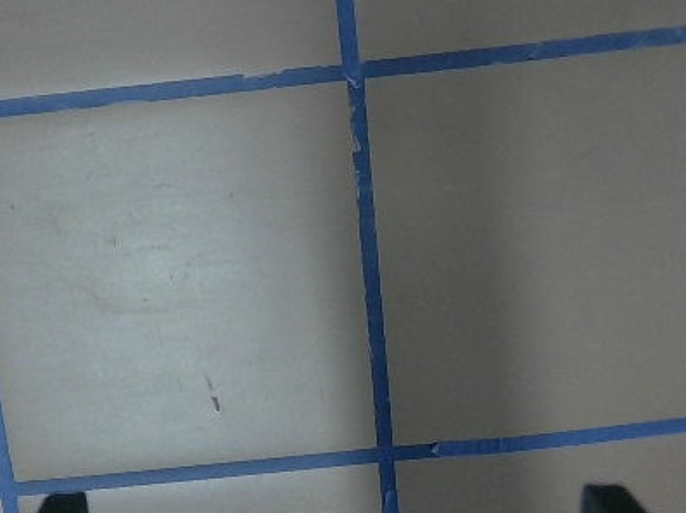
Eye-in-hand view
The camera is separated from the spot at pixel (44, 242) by 468 mm.
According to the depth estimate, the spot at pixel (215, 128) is 462 mm from the camera.
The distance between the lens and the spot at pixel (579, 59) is 471 mm.
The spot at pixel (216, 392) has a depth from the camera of 499 mm.
